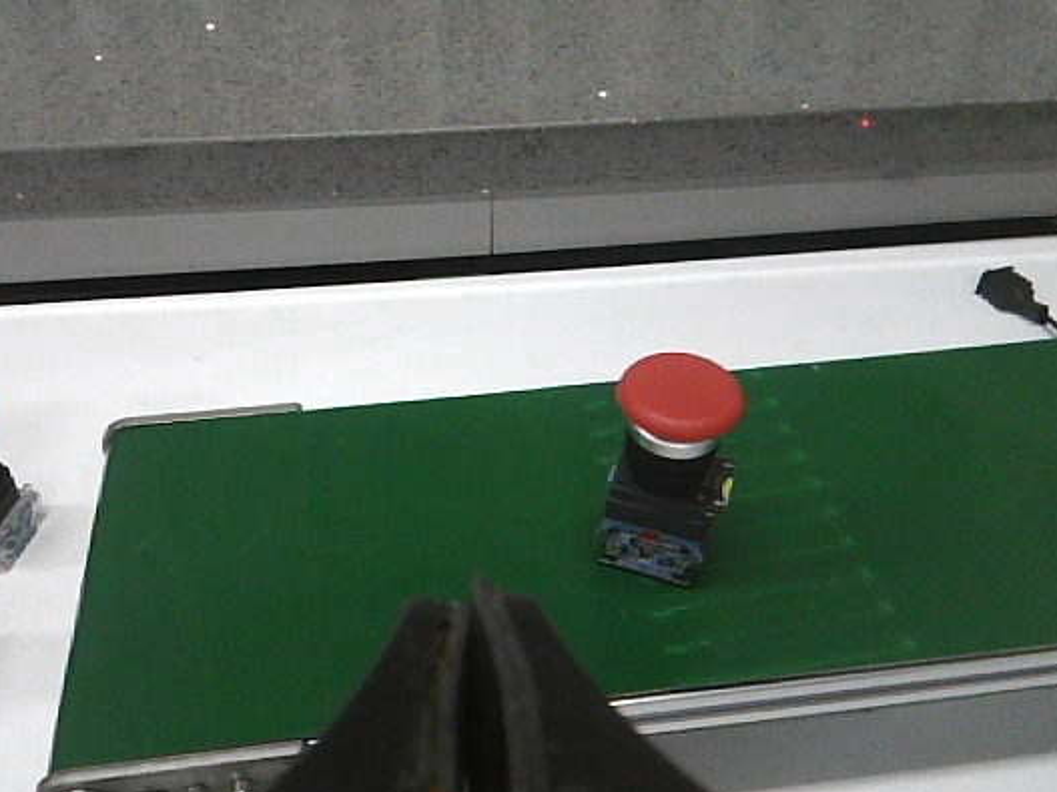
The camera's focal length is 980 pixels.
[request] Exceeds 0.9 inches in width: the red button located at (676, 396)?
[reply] Yes.
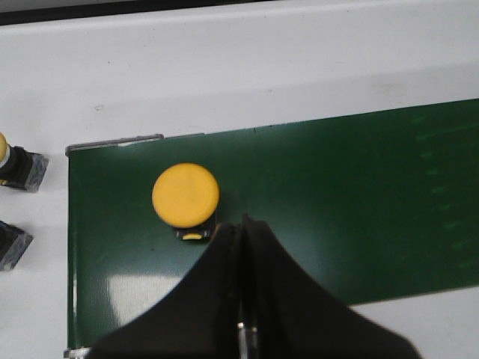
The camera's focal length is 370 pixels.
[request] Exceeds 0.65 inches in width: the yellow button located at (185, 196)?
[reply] Yes.
